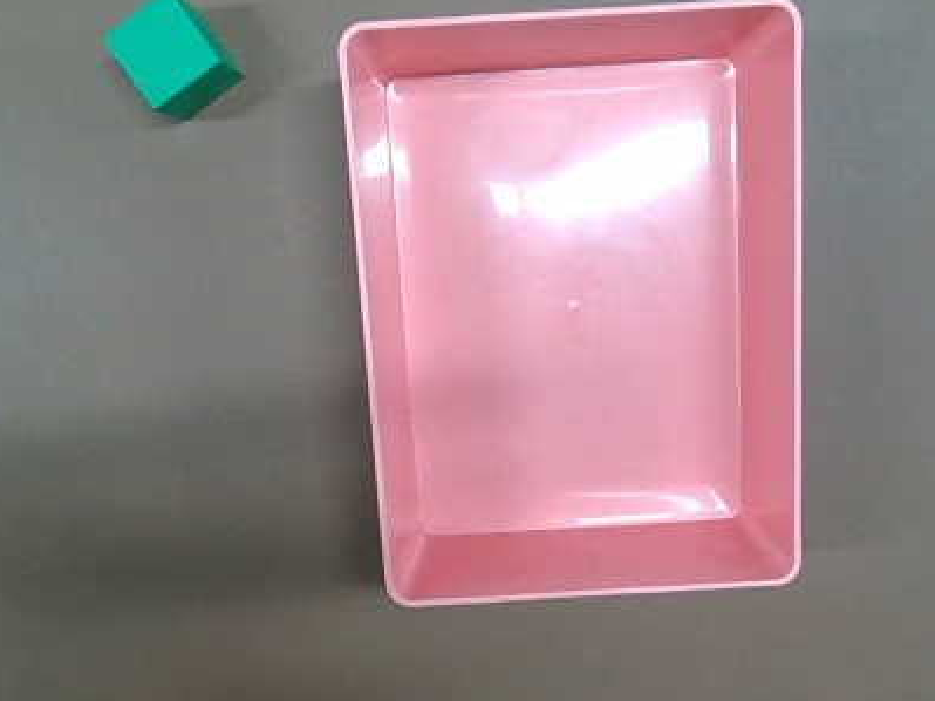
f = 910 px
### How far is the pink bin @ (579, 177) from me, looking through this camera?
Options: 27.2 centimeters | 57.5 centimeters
57.5 centimeters

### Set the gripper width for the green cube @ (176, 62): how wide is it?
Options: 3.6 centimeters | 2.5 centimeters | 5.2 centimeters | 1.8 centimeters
5.2 centimeters

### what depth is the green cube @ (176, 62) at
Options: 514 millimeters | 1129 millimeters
514 millimeters

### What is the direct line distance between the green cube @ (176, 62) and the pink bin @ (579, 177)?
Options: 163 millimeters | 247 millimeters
247 millimeters

